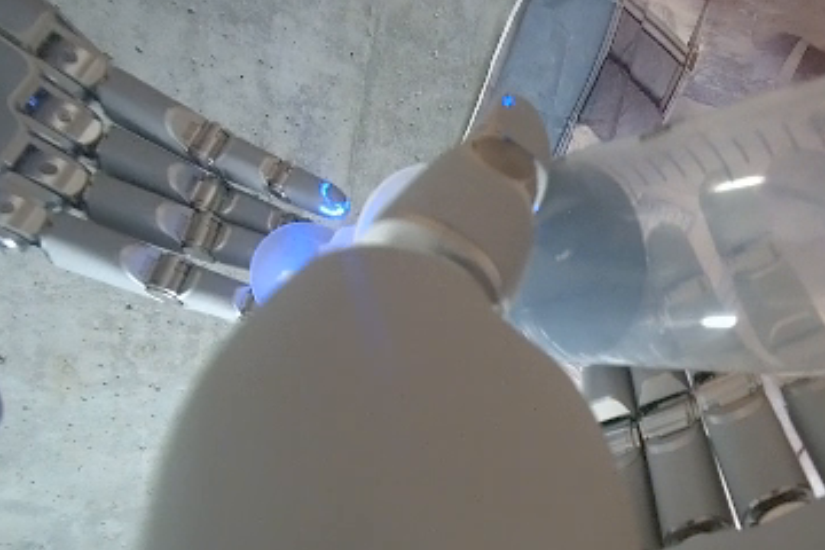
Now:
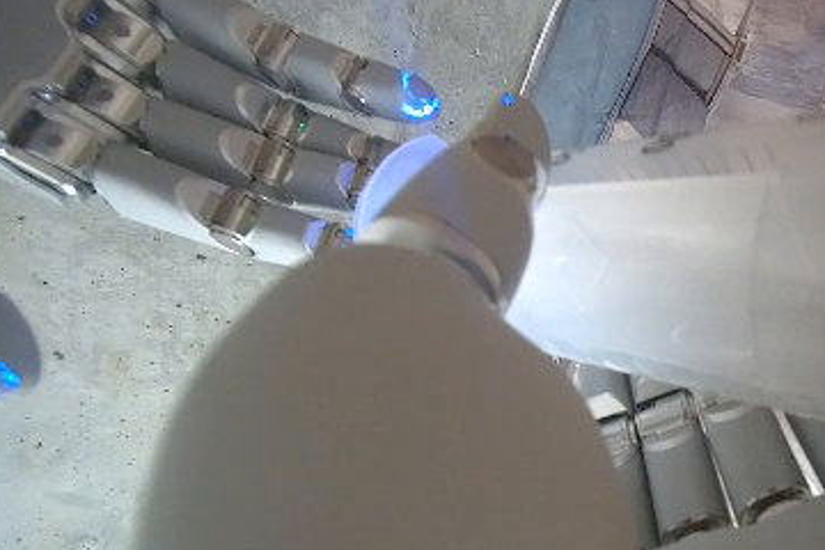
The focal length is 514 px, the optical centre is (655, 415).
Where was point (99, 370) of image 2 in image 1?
[44, 373]
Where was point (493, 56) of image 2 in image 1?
[453, 58]
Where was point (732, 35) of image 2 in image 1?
[684, 45]
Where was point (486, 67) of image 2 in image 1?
[446, 70]
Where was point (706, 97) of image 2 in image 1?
[661, 104]
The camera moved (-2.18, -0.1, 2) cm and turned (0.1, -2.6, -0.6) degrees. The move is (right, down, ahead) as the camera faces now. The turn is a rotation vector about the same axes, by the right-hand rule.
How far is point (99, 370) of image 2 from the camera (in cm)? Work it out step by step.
In image 1: (44, 373)
Lens distortion: small
Without the rotation = (44, 373) rotated by (-0.1, 2.6, 0.6) degrees = (98, 370)
Parallax in x = 98 - 99 = -1 px, too small to triangulate
Estimated depth ≈ 68.7 cm
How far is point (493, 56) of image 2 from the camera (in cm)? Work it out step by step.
In image 1: (453, 58)
Lens distortion: small, but non-square pixels can throw off triangulation
Estimated depth ≈ 76.6 cm
